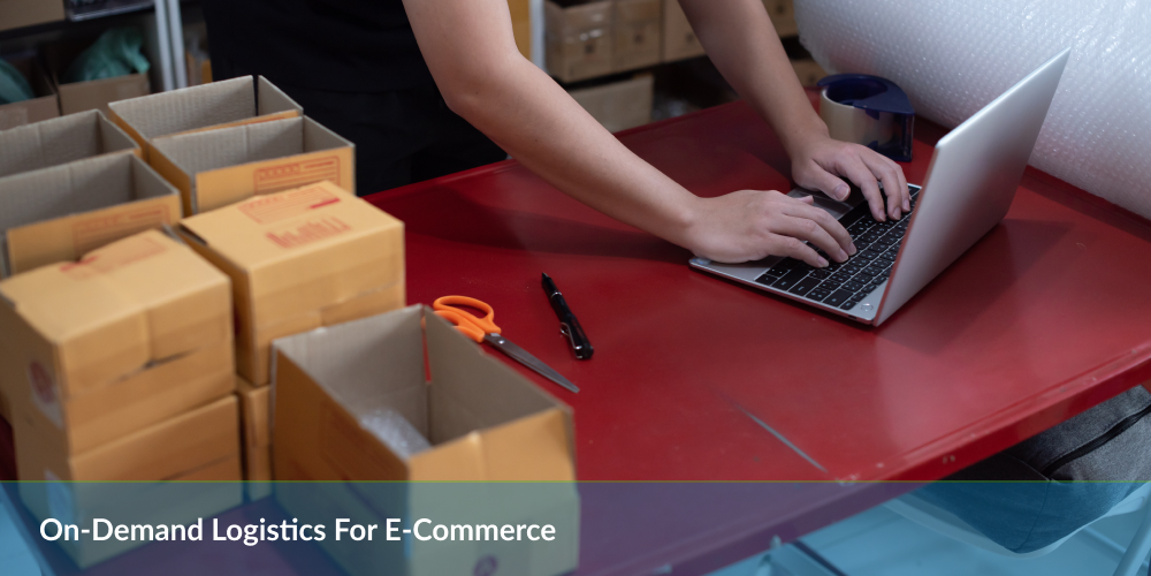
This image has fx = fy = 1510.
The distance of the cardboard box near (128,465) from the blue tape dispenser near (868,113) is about 1.06 meters.
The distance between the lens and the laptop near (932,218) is 1.55 meters.
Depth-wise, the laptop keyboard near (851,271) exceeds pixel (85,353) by 0.47 meters.
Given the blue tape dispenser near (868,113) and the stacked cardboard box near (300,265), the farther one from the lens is the blue tape dispenser.
